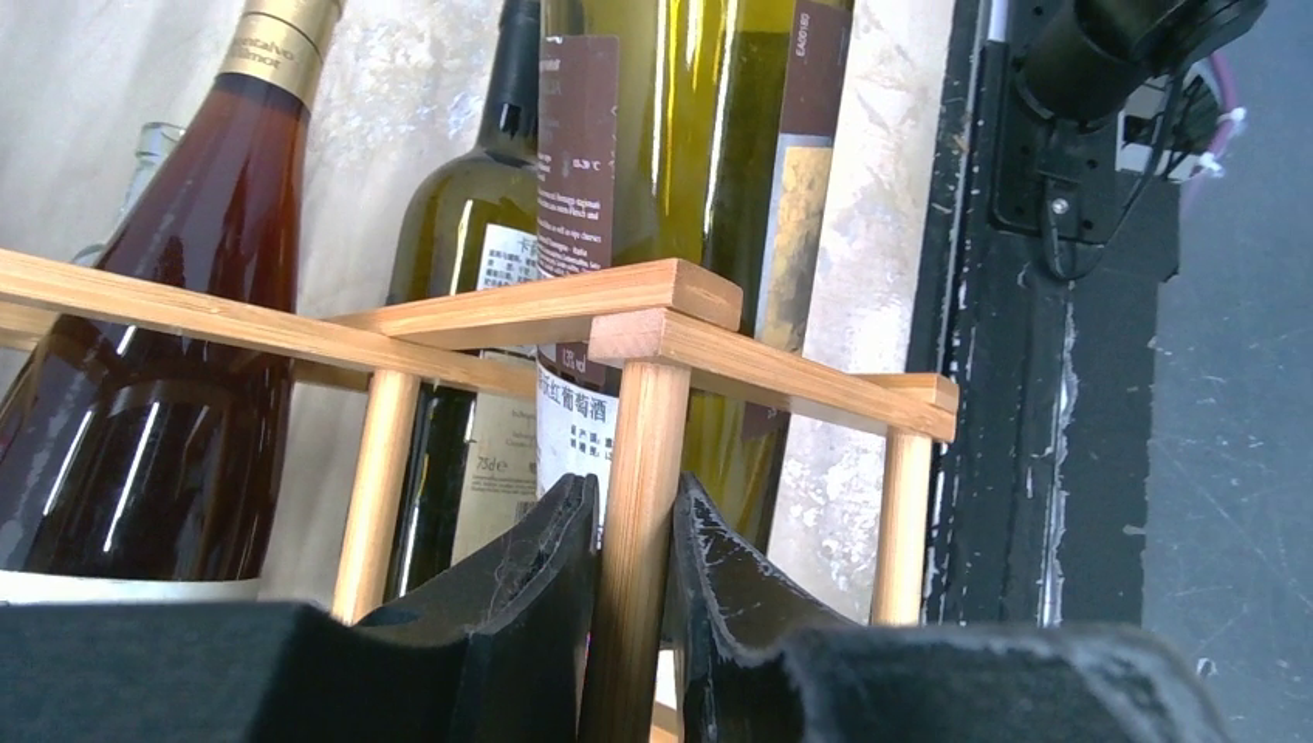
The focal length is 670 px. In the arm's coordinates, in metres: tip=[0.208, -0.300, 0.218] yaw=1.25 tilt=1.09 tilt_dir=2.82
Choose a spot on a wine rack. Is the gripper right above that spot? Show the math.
Wine rack: at (654, 310)
Spot straight below the gripper: (631, 490)
Offset right in the image ≈ 0.005 m
Offset up in the image ≈ 0.028 m
Image right, in the arm's axes = (cos(yaw), sin(yaw)) = (cos(1.25), sin(1.25)) = (0.315, 0.949)
Image up, in the arm's axes = (-sin(yaw), cos(yaw)) = (-0.949, 0.315)
Move = offset right × image right + offset up × image up = 0.005 × (0.315, 0.949) + 0.028 × (-0.949, 0.315) = (-0.025, 0.014) m
Goal = tip + move = (0.208, -0.300) + (-0.025, 0.014) = (0.183, -0.286) m
Distance to move = √((-0.025)² + 0.014²) = 0.029 m
Lined up (within 0.02 m)? 0.029 ≥ 0.02, so no
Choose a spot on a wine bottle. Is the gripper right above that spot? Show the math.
Wine bottle: at (143, 410)
Spot straight below the gripper: (631, 490)
Offset right in the image ≈ -0.136 m
Offset up in the image ≈ 0.023 m
Image right, in the arm's axes = (cos(yaw), sin(yaw)) = (cos(1.25), sin(1.25)) = (0.315, 0.949)
Image up, in the arm's axes = (-sin(yaw), cos(yaw)) = (-0.949, 0.315)
Move = offset right × image right + offset up × image up = -0.136 × (0.315, 0.949) + 0.023 × (-0.949, 0.315) = (-0.065, -0.122) m
Goal = tip + move = (0.208, -0.300) + (-0.065, -0.122) = (0.143, -0.422) m
Distance to move = √((-0.065)² + (-0.122)²) = 0.138 m
Lined up (within 0.02 m)? 0.138 ≥ 0.02, so no
